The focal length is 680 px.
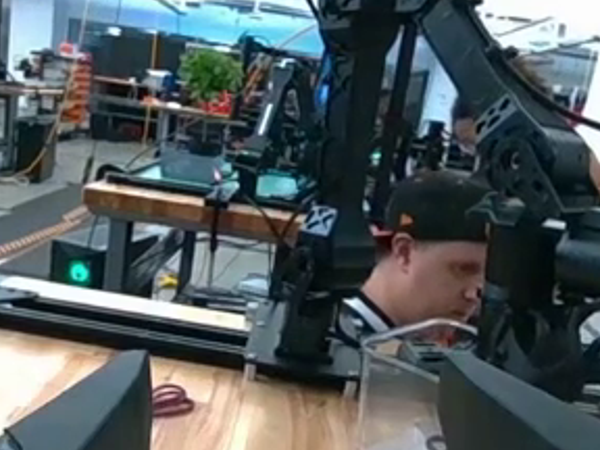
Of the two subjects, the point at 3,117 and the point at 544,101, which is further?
the point at 3,117

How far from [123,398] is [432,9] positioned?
0.614 meters

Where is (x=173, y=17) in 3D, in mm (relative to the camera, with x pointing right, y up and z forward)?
(-993, 1611, 5315)

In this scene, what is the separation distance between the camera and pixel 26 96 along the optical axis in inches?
210.55

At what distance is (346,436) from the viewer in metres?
0.619

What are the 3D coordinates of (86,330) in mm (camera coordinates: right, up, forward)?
(-239, -118, 733)

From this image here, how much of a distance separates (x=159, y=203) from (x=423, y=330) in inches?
49.30

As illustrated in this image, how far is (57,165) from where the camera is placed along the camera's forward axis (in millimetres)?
5572

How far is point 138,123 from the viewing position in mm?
5486

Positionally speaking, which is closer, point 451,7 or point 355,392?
point 451,7

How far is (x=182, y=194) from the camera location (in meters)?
1.875

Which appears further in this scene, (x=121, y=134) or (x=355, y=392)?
(x=121, y=134)

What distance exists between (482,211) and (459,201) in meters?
0.114

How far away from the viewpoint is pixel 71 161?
18.325 ft

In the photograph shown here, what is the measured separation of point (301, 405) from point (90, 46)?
5.171 metres

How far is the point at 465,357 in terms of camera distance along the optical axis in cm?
10.4

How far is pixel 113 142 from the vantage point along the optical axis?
5543 millimetres

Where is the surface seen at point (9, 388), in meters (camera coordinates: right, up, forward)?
(-0.269, -0.151, 0.596)

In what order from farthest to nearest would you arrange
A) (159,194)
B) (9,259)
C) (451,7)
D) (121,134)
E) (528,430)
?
(121,134)
(9,259)
(159,194)
(451,7)
(528,430)

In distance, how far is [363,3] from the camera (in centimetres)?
64.2

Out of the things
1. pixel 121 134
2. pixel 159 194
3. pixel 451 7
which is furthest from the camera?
pixel 121 134

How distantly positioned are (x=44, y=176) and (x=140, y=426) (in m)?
5.843

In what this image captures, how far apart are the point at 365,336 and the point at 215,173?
142.8cm
